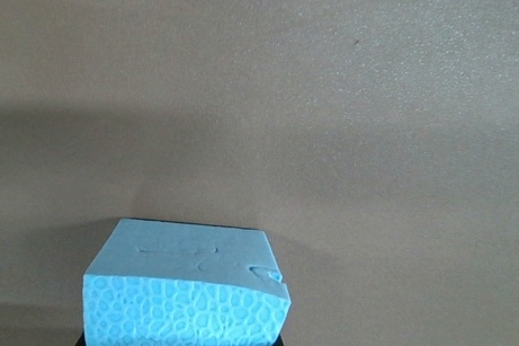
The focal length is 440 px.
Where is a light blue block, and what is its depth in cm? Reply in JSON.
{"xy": [187, 300], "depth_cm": 12.4}
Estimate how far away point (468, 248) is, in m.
0.185
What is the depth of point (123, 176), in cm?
18.2
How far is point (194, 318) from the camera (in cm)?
12.5
